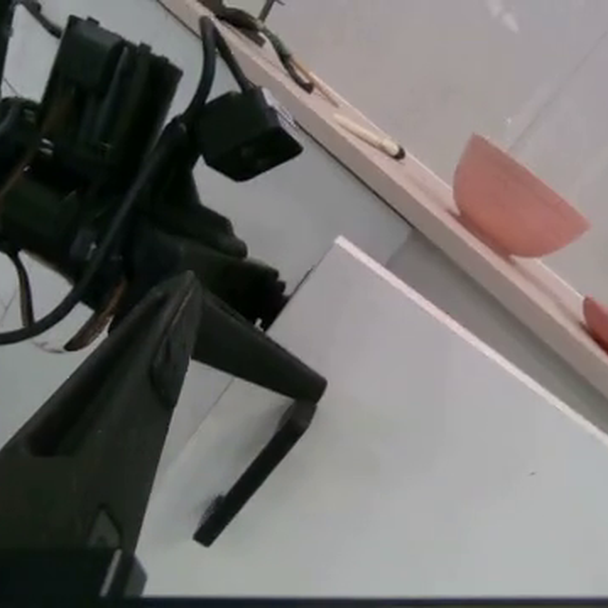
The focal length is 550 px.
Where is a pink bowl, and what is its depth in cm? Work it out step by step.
Pixel: (517, 213)
Endpoints: (457, 166), (558, 248)
Size in pixels = sqrt((558 - 457)**2 + (248 - 166)**2) = 130 px
Actual size ~ 12.3 cm
Depth = focal length * actual size / size in pixels = 550 * 12.3 / 130 = 52.0 cm
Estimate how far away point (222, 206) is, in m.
0.556
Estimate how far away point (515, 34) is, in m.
1.020
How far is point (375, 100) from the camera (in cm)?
116.0
